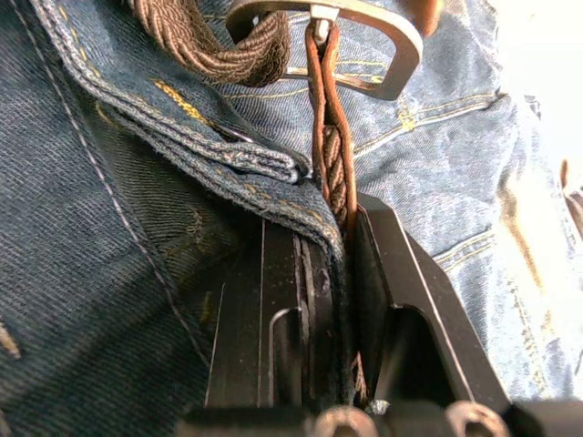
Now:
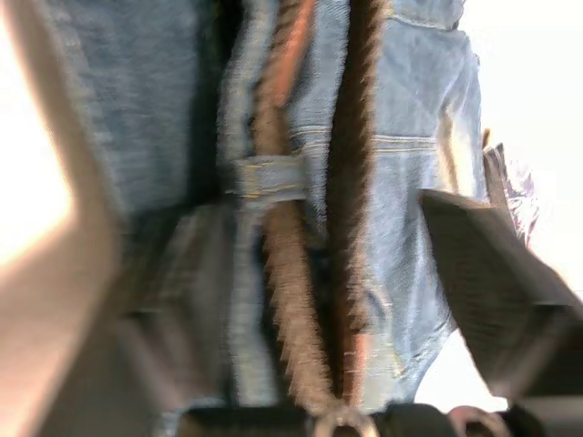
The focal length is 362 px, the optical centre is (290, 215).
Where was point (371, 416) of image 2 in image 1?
on the gripper
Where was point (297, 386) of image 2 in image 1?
out of view
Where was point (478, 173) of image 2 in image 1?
[562, 229]
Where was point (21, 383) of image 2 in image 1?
out of view
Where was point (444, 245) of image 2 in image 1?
on the gripper
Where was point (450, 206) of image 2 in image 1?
on the gripper
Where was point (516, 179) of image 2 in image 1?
out of view
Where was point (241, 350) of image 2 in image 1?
out of view
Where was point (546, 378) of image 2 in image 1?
on the gripper
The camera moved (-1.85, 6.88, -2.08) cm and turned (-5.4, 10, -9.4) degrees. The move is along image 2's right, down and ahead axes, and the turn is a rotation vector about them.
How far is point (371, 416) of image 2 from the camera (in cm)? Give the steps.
Match in image 1: it moves with the camera, so can't triangulate
Depth by eye ≈ 6.0 cm
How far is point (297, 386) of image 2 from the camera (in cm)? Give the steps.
Match in image 1: out of view, so can't triangulate
Depth by eye ≈ 11.1 cm
